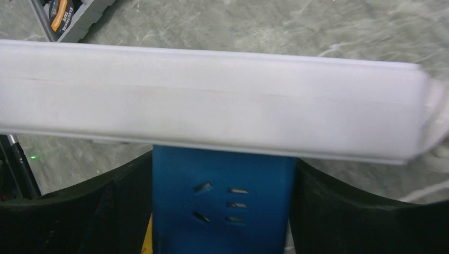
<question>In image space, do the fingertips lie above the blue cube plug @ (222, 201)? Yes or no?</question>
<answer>Yes.</answer>
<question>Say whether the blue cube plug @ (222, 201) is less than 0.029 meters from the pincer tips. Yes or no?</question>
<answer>No.</answer>
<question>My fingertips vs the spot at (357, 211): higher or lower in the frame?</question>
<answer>Higher.</answer>
